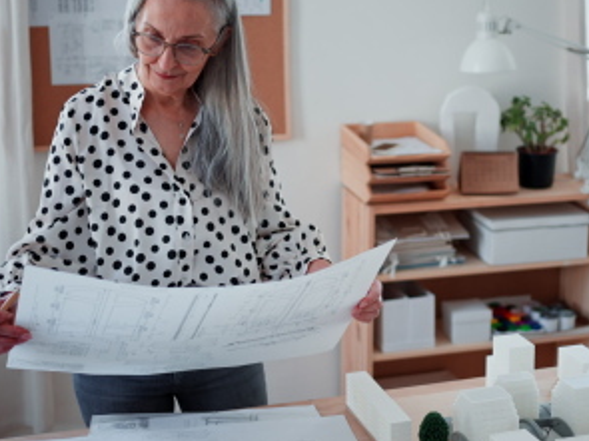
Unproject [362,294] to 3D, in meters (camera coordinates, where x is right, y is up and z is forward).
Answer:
(0.12, -0.13, 1.93)

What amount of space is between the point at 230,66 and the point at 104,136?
0.26 meters

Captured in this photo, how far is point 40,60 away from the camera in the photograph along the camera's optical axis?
3.34 m

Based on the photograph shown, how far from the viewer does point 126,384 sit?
6.77ft

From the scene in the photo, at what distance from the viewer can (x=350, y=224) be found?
11.6 ft

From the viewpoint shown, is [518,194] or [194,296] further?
[518,194]

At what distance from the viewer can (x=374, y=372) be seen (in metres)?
3.59

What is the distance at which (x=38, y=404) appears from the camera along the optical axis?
3433 mm

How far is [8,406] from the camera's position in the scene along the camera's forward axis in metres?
3.54

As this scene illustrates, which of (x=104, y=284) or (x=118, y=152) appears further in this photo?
(x=118, y=152)

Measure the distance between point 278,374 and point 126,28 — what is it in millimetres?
1971

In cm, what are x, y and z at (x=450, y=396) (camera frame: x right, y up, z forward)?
(30, -33, 209)

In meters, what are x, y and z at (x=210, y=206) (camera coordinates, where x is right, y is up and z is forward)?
(-0.15, 0.03, 2.05)

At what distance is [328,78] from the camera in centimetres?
356

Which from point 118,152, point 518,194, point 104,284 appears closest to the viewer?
point 104,284

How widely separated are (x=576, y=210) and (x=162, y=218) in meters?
1.87

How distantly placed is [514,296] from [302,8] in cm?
123

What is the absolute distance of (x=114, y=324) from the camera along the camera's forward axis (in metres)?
1.77

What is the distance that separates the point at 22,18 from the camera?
322 centimetres

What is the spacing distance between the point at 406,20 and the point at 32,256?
76.5 inches

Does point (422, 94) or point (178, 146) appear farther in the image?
point (422, 94)

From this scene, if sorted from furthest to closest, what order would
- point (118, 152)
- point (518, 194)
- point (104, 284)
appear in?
point (518, 194) → point (118, 152) → point (104, 284)

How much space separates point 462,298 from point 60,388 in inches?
53.7
